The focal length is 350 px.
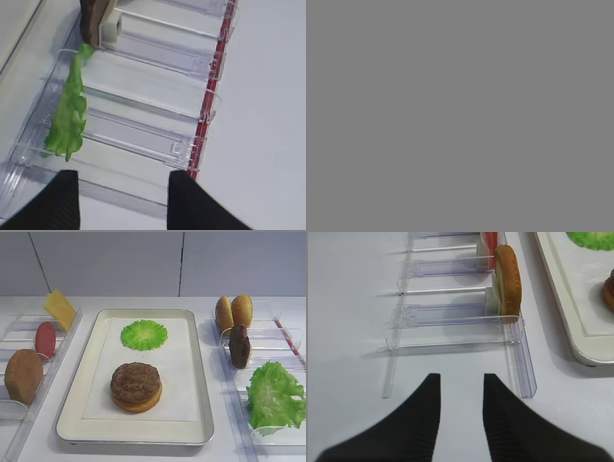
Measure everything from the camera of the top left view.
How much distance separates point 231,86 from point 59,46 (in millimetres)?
209

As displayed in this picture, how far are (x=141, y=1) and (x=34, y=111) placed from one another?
20.4 centimetres

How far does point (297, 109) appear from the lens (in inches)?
16.48

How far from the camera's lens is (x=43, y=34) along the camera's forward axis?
1.387 feet

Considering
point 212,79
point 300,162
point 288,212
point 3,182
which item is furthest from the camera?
point 212,79

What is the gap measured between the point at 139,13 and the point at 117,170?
0.690 ft

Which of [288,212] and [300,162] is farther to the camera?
[300,162]

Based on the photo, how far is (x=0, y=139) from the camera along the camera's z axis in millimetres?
356

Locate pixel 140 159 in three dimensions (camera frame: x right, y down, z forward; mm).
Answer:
(-12, 46, 366)

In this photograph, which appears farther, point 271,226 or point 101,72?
point 101,72

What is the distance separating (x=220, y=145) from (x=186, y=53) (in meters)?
0.12

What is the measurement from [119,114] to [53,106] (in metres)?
0.07

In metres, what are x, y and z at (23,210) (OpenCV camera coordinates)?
(-0.032, 0.024, 0.087)

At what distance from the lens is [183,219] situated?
96mm

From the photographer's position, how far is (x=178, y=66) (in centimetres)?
42.6

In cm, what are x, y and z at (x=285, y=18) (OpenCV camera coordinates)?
(17.2, -12.6, 48.1)

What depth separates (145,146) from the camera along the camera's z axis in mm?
373

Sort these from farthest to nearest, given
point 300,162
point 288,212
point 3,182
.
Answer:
1. point 300,162
2. point 288,212
3. point 3,182

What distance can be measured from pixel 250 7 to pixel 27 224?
0.46m

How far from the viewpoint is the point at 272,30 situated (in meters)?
0.47

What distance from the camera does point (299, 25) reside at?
0.48 meters

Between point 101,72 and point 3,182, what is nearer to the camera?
point 3,182

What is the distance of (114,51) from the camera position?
424 millimetres
